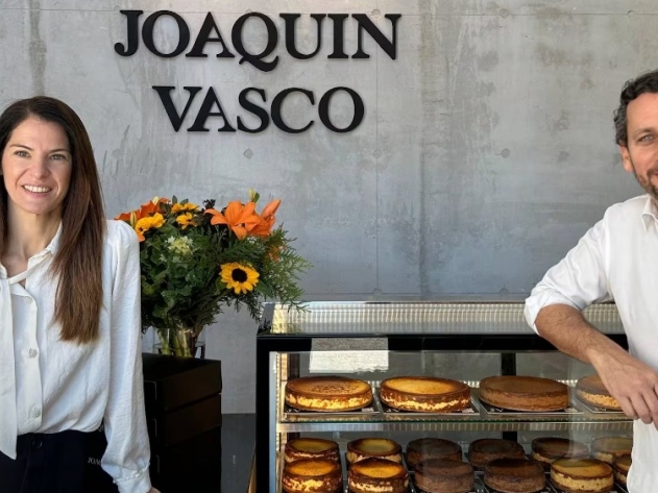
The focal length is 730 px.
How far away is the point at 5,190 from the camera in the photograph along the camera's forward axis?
169 cm

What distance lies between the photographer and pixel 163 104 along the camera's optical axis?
14.1 feet

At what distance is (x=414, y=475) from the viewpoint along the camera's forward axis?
228 centimetres

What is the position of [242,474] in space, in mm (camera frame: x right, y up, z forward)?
(-264, -695, 2224)

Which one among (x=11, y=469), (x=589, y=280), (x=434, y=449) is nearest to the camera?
(x=11, y=469)

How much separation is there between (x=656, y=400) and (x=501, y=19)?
3.29 m

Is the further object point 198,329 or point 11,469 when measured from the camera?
point 198,329

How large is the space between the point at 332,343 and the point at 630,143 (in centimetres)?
90

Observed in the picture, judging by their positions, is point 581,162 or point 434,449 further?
point 581,162

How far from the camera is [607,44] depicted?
4409mm

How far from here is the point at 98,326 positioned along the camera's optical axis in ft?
5.36

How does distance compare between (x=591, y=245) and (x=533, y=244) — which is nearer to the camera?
(x=591, y=245)

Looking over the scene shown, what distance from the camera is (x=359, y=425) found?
83.1 inches

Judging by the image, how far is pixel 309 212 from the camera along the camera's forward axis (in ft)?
14.4

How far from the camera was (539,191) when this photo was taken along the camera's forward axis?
443cm

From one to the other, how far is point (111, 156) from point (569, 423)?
3107 millimetres

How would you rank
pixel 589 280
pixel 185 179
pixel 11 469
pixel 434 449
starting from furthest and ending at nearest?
pixel 185 179 → pixel 434 449 → pixel 589 280 → pixel 11 469

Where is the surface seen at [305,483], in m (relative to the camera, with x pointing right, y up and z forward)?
(-0.07, -0.71, 2.21)

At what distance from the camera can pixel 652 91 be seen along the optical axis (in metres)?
1.74

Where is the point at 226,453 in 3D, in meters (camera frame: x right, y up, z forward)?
(-0.34, -0.68, 2.40)

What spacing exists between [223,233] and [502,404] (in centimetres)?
97

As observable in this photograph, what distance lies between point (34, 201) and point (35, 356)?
0.34 metres

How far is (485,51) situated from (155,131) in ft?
6.63
